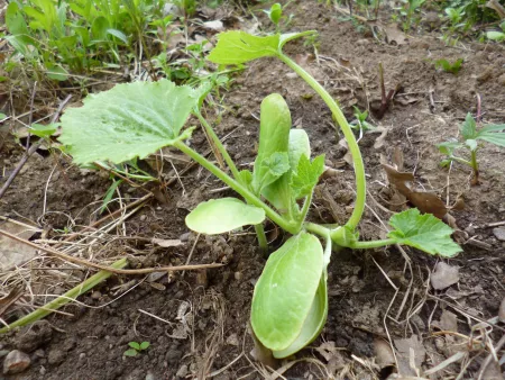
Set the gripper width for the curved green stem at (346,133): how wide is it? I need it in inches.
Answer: 0.2 inches
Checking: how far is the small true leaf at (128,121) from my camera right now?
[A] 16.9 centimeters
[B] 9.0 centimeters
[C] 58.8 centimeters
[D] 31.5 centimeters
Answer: D
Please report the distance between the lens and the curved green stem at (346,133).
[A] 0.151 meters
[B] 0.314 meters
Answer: B
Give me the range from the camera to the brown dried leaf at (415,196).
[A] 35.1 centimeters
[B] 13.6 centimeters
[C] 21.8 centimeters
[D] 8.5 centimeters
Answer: A
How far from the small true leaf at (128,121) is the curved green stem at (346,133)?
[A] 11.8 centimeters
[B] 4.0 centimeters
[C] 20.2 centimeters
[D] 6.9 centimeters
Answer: A
